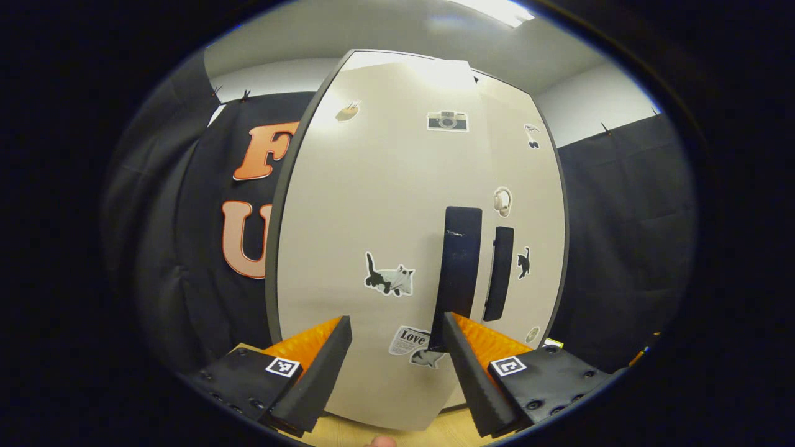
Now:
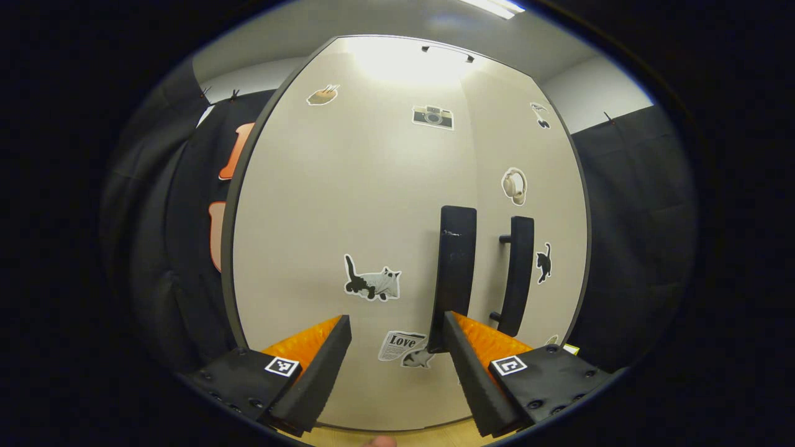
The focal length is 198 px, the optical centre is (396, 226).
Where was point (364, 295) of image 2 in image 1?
[380, 290]
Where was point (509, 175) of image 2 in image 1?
[498, 193]
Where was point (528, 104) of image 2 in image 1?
[522, 125]
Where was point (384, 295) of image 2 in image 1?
[398, 291]
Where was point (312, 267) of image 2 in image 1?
[347, 265]
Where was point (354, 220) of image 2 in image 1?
[380, 231]
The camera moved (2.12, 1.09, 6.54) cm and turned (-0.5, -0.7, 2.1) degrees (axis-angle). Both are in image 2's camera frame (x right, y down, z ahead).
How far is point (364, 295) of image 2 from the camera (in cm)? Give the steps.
In image 1: (380, 290)
Lens distortion: too large to triangulate
Depth by eye ≈ 17.0 cm
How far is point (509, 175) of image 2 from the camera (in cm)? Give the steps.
In image 1: (498, 193)
Lens distortion: too large to triangulate
Depth by eye ≈ 20.6 cm
